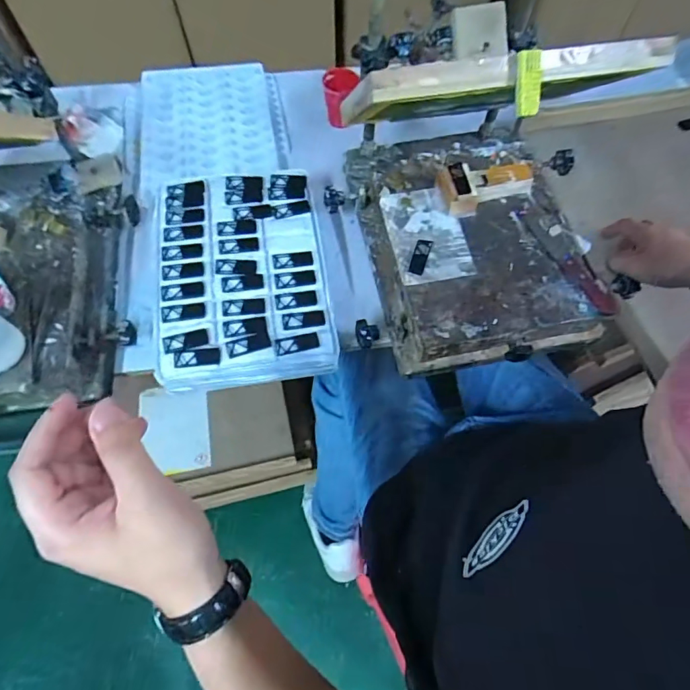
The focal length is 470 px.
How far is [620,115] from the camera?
0.840 metres

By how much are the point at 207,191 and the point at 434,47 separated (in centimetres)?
36.2

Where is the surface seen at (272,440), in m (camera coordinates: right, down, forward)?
(-0.162, 0.214, 1.055)

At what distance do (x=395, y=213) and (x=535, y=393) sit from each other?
1.074ft

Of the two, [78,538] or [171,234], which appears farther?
[171,234]

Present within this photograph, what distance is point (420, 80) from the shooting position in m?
0.425

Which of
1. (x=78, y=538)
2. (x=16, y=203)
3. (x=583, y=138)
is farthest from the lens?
(x=583, y=138)

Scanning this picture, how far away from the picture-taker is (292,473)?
105.7 cm

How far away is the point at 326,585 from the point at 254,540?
20.2 cm

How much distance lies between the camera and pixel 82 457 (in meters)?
0.326

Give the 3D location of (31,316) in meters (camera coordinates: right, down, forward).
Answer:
(-0.389, -0.035, 0.583)

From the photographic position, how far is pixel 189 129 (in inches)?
31.40

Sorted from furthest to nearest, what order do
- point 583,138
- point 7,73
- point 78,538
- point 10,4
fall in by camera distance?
point 10,4 → point 583,138 → point 7,73 → point 78,538

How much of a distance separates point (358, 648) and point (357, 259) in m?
0.867

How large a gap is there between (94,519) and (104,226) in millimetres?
531

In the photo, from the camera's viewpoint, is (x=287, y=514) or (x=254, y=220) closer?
(x=254, y=220)

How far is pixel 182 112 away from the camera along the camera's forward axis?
0.827m

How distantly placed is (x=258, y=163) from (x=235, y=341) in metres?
0.370

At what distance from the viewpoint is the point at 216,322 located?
58.2 cm

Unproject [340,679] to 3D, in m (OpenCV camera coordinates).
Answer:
(-0.009, 0.715, 1.007)

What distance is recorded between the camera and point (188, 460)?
1011 mm

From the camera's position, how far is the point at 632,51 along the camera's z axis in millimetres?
449

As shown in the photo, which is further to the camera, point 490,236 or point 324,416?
point 324,416
